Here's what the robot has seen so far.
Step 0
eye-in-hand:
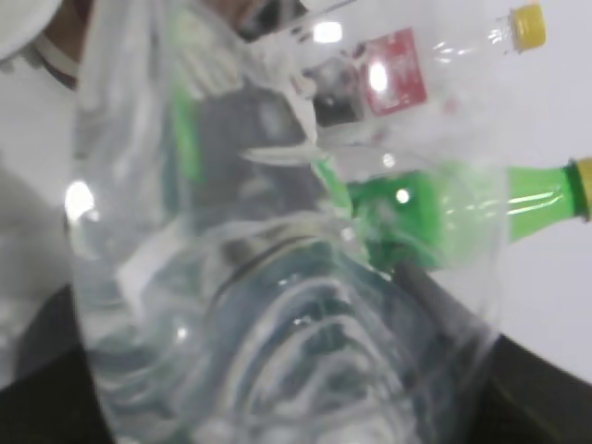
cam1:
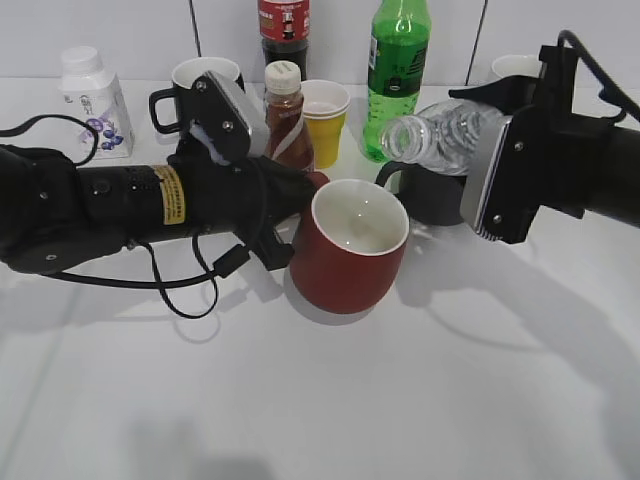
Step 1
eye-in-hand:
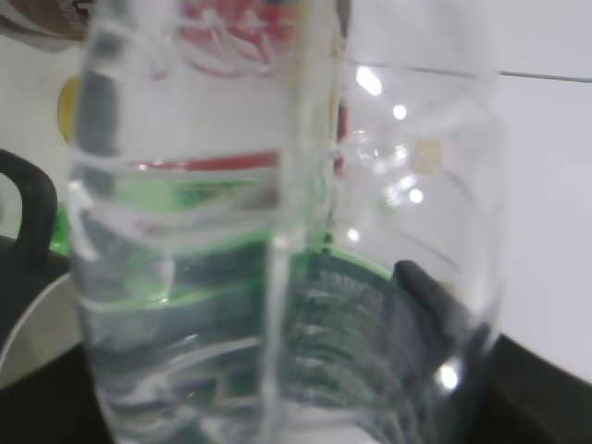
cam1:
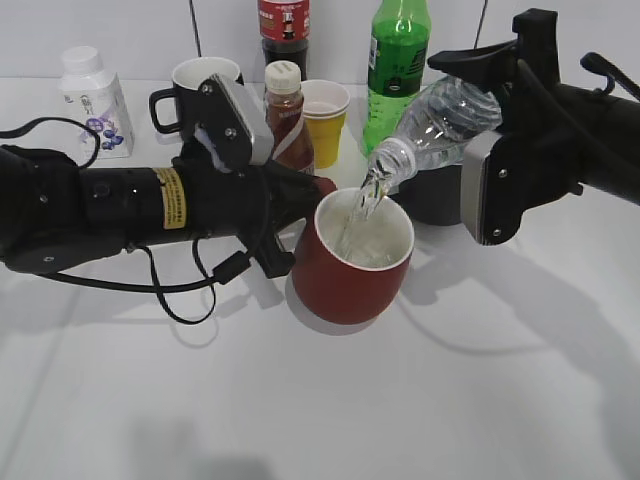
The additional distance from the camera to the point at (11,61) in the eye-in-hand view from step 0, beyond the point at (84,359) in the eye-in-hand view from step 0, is 0.110m.
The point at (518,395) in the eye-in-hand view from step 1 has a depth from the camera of 0.065m.
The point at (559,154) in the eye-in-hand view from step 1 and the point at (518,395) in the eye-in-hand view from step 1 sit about 0.409m from each other.
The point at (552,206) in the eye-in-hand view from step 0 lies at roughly 0.234m from the camera.
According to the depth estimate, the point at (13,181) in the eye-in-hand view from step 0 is 0.176m from the camera.
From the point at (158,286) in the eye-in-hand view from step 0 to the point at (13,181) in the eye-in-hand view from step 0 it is 0.110m.
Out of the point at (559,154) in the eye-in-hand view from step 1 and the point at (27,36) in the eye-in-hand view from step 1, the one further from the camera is the point at (559,154) in the eye-in-hand view from step 1.
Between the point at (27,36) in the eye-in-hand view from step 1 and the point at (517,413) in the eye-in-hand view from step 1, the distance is 0.239m.
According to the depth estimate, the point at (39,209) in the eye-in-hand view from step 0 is 0.183m from the camera.
